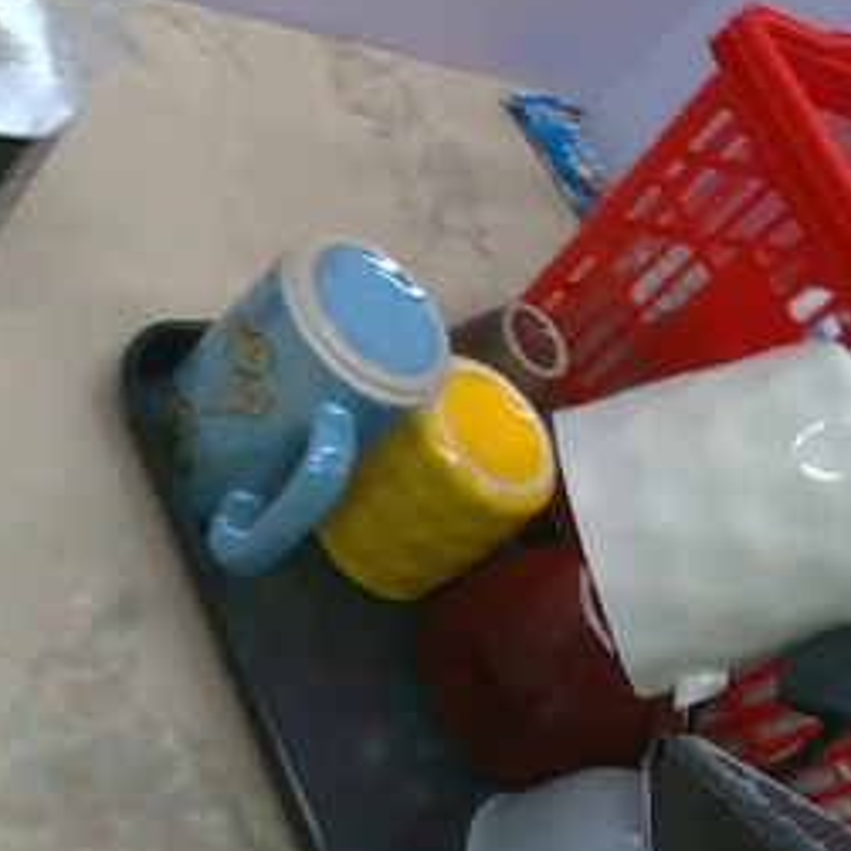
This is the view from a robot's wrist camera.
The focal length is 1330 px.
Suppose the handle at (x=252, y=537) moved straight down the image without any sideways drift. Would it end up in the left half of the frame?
yes
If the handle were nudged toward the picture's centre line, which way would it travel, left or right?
right
